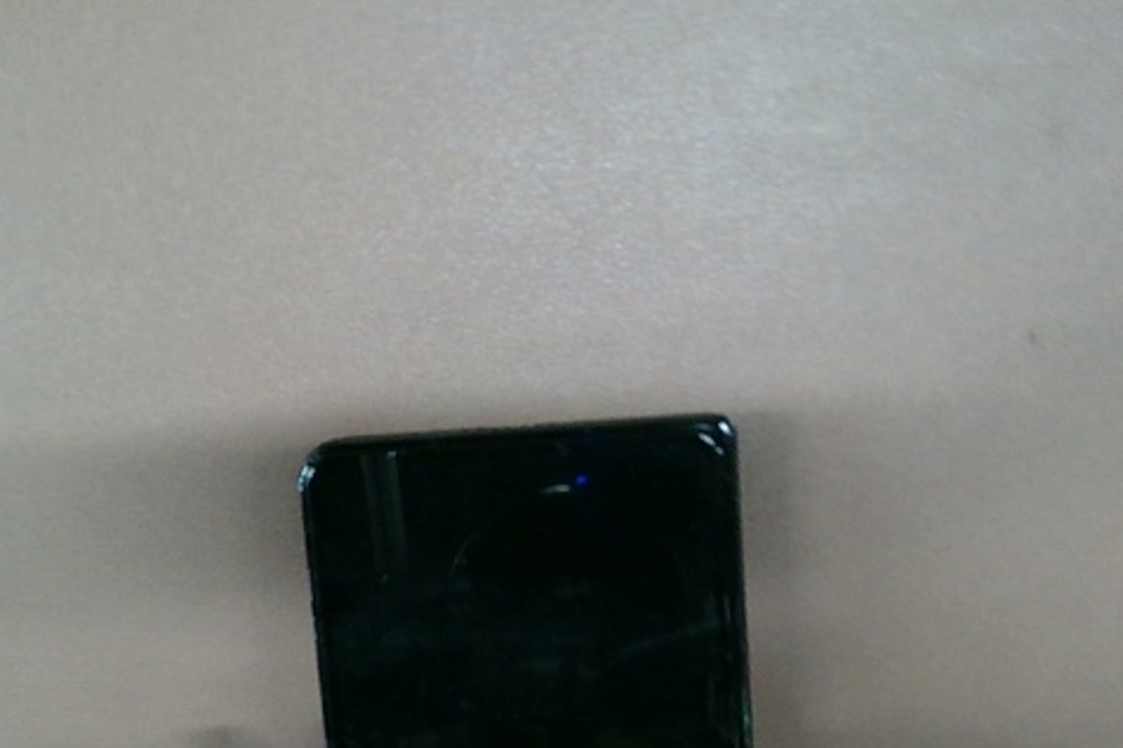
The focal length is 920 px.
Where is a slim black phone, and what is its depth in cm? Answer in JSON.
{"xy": [530, 586], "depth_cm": 14.7}
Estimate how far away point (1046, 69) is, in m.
0.141
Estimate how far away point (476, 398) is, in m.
0.155
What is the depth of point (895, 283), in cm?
14.7
